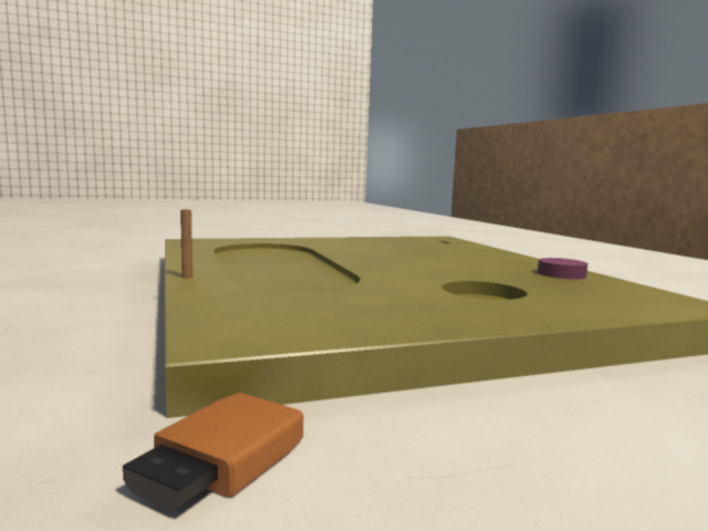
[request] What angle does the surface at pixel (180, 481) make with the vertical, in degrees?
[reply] 89 deg
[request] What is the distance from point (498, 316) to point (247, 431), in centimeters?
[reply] 9.7 cm
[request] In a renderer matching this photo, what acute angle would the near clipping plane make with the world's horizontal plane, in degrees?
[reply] 80 deg
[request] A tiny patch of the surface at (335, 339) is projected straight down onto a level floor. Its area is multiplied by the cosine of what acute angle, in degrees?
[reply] 0 deg
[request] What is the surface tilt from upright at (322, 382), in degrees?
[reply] 0 deg
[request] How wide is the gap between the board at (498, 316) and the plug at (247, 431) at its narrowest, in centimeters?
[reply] 0.5 cm
